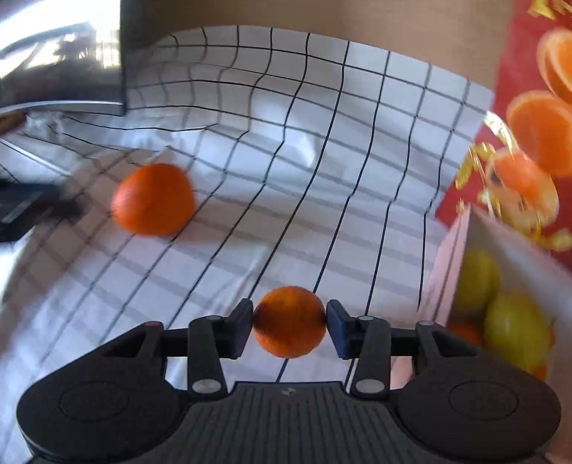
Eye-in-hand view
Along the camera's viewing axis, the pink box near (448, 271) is 18.5 cm out.
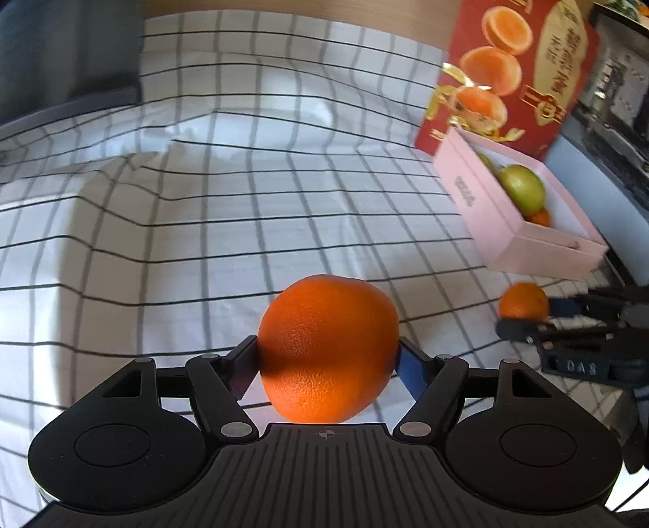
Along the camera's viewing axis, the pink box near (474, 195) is 30.2 cm out.
